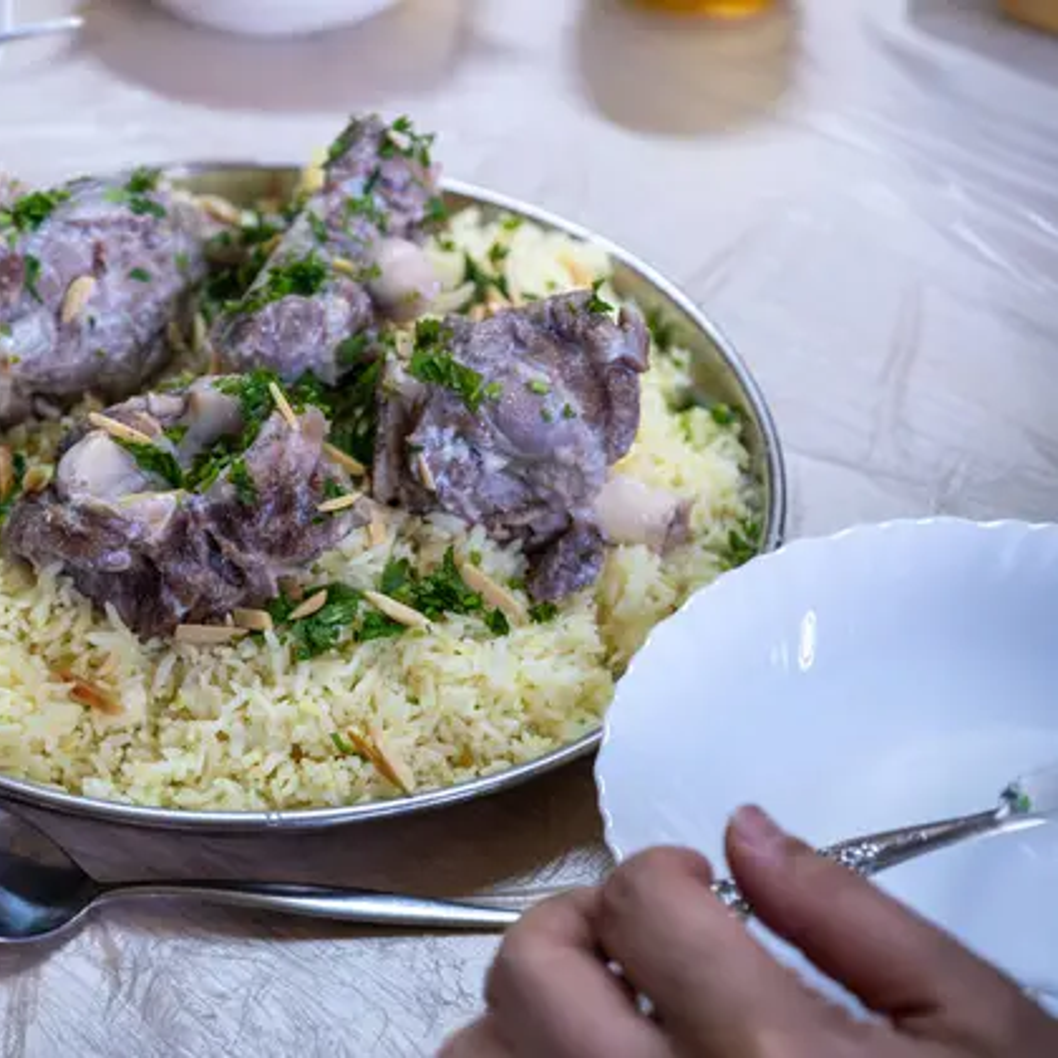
the lamb meat piece at x=190, y=515 length estimate (cm): 11.4
the spoon handle at x=331, y=903 length estimate (cm): 13.0
the spoon handle at x=331, y=903 depth value (cm): 70.5
the metal spoon at x=59, y=893 to the spoon handle at x=331, y=903 dist (cm): 8.7
